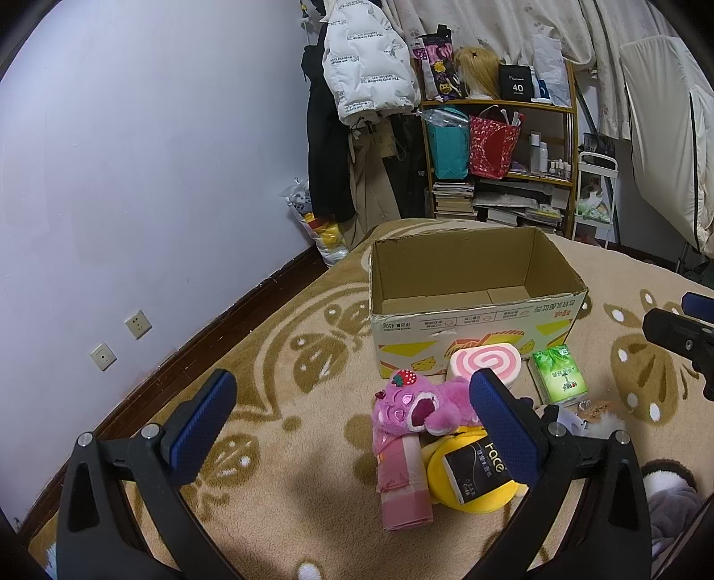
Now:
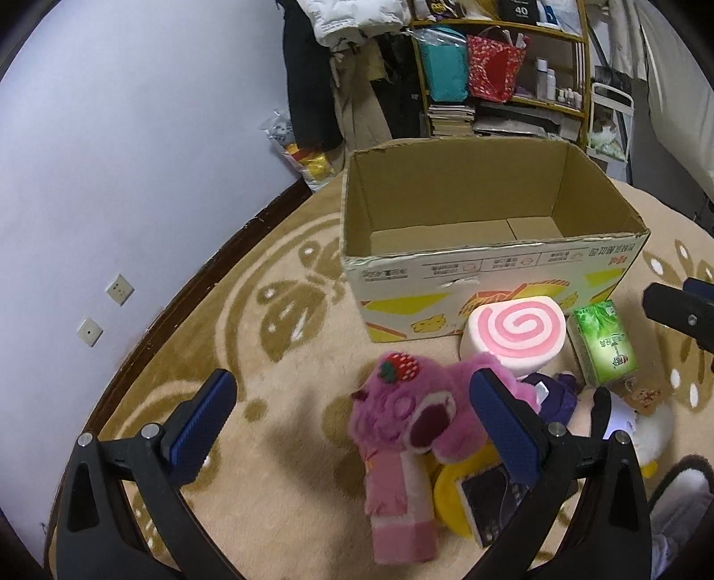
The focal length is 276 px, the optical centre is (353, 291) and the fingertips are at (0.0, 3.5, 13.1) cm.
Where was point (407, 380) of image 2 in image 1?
[410, 384]
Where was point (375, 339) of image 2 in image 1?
[384, 376]
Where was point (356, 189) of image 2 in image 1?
[375, 269]
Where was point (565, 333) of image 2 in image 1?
[521, 368]
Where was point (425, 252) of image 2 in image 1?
[422, 312]
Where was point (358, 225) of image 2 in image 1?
[376, 294]
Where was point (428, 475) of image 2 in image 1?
[423, 461]
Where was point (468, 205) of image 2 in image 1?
[456, 280]
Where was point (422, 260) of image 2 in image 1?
[419, 318]
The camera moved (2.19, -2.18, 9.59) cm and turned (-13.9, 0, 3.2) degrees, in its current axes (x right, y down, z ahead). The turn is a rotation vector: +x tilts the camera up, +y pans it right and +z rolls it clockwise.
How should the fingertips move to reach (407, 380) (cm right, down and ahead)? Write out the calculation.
In image 1: (410, 384)
Lens distortion: small
Without the rotation = (410, 384) rotated by (13.9, 0, -3.2) degrees = (410, 311)
Disparity in y = 311 - 380 = -69 px
Pixels from centre = 311 - 291 = 20 px
Depth = (focal length · move down - pixels from centre · move ahead) / disparity = (276 · (-2.18) - 20 · 9.59) / (-69) = (-601.68 - 191.8) / (-69) = -793.48 / (-69) = 11.5 cm
Right of the camera ≈ 2.4 cm
Down from the camera ≈ 3.9 cm
Offset = (right, down, depth) - fingertips = (2.4, 3.9, 11.5) - (0.0, 3.5, 13.1) = (2.4, 0.4, -1.6) cm
Is that point where the fingertips would close? maybe
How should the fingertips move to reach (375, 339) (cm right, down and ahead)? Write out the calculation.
In image 1: (384, 376)
Lens distortion: too large to triangulate
Depth by eye ≈ 23.3 cm
Right of the camera = (x - centre x) · depth / focal length = (375 - 353) · 23.3 / 276 = 1.9 cm
Down from the camera = (y - centre y) · depth / focal length = (339 - 291) · 23.3 / 276 = 4.1 cm
Offset = (right, down, depth) - fingertips = (1.9, 4.1, 23.3) - (0.0, 3.5, 13.1) = (1.9, 0.6, 10.2) cm
Is that point where the fingertips would close? no
